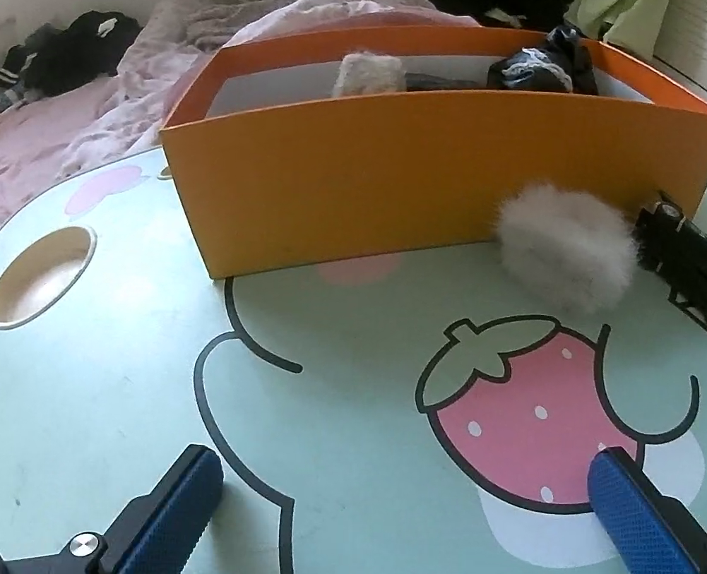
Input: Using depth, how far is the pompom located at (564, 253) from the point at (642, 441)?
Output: 67 mm
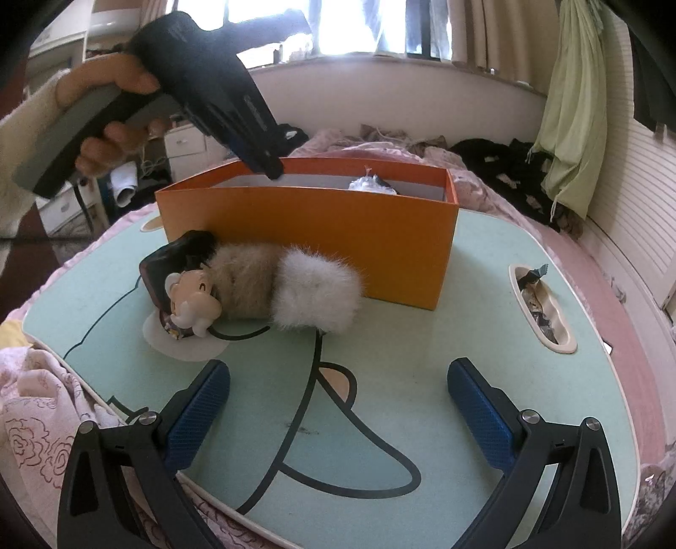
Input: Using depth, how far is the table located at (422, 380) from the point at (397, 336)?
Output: 33 mm
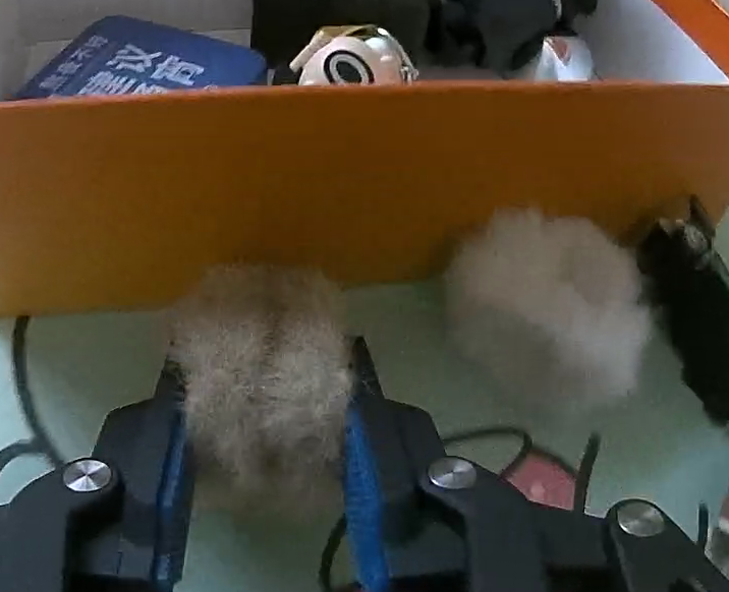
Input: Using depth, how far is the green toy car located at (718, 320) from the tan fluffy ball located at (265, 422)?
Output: 126 mm
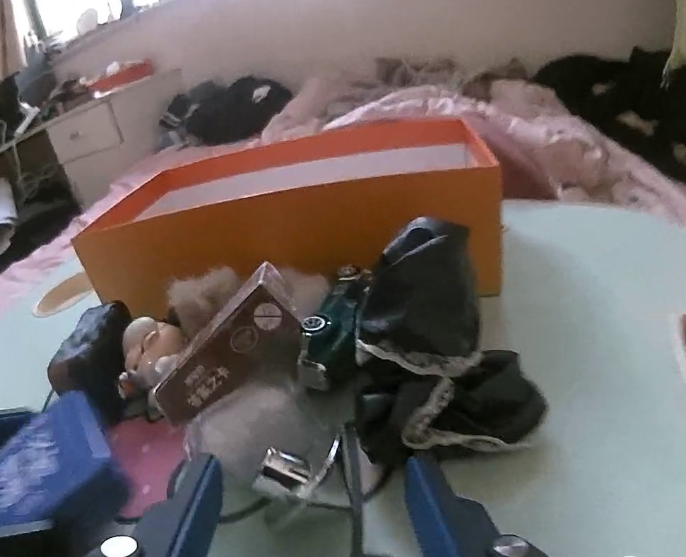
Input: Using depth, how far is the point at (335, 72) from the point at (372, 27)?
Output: 179 mm
